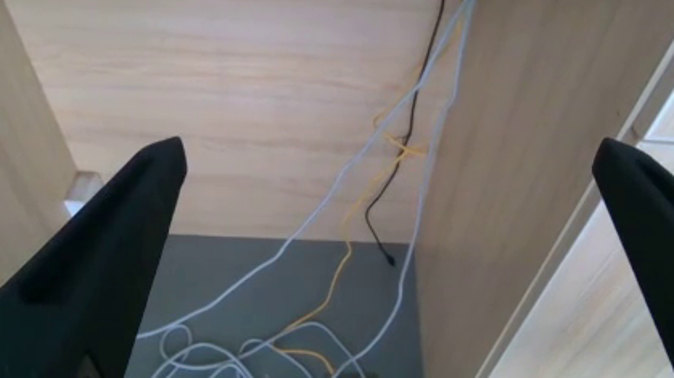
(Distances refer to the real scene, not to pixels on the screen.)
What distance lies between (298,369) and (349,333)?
5.00 inches

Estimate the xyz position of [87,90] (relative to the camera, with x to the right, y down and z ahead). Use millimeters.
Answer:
(-446, -177, 1010)

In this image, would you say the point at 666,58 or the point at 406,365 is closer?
the point at 666,58

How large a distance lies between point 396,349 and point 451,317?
26.9 cm

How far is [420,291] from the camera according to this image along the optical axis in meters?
1.175

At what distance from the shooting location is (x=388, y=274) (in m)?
1.247

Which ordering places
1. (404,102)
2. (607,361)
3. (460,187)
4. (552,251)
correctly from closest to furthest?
(552,251), (607,361), (460,187), (404,102)

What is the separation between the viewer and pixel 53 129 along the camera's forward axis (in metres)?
1.054

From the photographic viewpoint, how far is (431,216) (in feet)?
3.551

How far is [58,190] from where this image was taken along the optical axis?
108.6 cm

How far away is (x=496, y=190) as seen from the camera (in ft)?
2.293

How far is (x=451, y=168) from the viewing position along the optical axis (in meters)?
0.947

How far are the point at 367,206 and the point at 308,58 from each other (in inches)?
15.44

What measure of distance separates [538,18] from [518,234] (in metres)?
0.234

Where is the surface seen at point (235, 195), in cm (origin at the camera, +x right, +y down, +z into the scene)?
(-21.5, 1.5, 120.2)

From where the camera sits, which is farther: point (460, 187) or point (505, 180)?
point (460, 187)

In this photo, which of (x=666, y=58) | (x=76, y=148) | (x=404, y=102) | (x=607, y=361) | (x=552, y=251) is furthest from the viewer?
(x=76, y=148)

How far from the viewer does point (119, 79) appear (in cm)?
99.0

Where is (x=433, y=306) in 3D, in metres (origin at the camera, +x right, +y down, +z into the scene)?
(0.186, 0.224, 1.052)

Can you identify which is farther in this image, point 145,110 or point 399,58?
point 145,110

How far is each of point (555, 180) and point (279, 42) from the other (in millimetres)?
552

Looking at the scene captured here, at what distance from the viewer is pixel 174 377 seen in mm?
1107

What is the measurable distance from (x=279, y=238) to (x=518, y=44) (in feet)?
2.655
